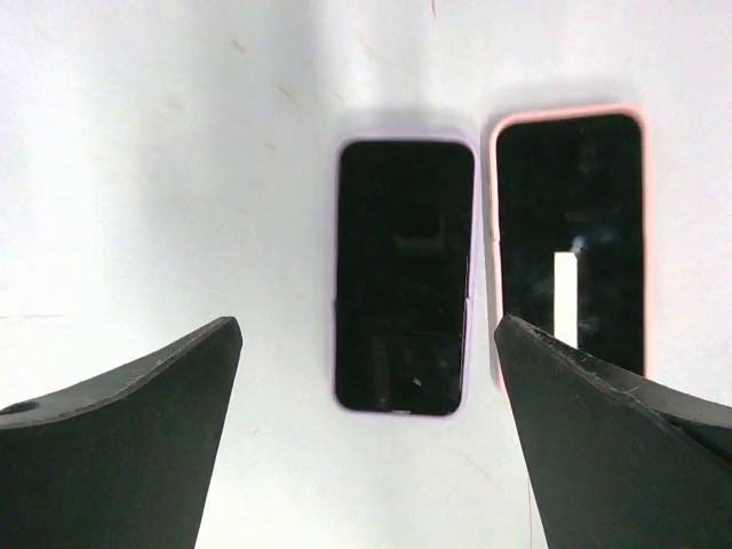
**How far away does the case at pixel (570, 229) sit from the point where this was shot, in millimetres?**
234 millimetres

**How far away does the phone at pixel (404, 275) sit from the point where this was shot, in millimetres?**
248 millimetres

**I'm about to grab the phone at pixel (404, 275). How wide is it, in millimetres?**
72 millimetres

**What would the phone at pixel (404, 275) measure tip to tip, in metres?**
0.152 metres

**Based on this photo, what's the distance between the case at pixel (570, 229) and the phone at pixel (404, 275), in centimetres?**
9.0 centimetres

